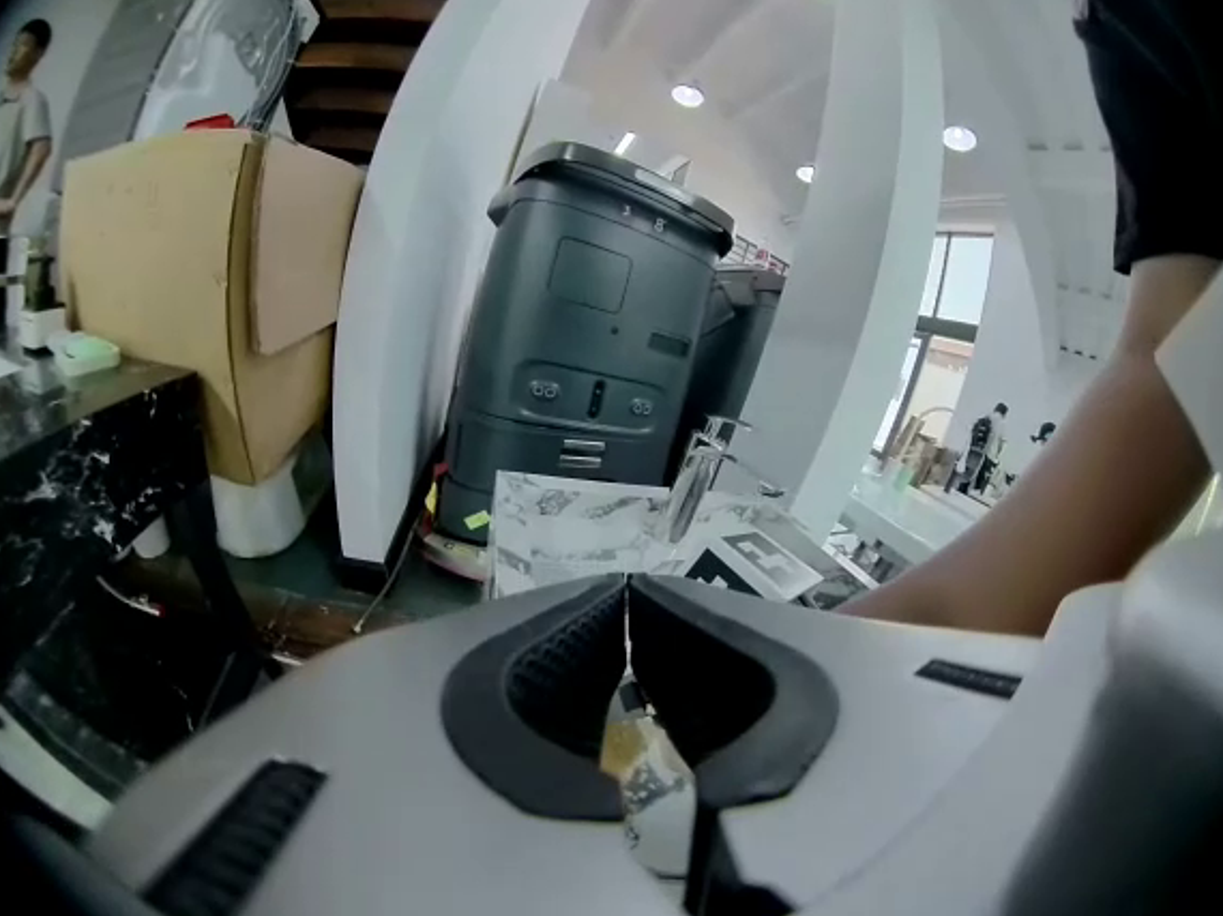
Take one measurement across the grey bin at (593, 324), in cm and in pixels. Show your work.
Physical span ≈ 52.6 cm
Edges: (468, 328), (687, 389)
Span in the image = √((687 − 468)² + (389 − 328)²) = 227 px
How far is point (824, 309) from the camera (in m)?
0.57
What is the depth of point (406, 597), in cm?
61.6
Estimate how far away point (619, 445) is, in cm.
76.3
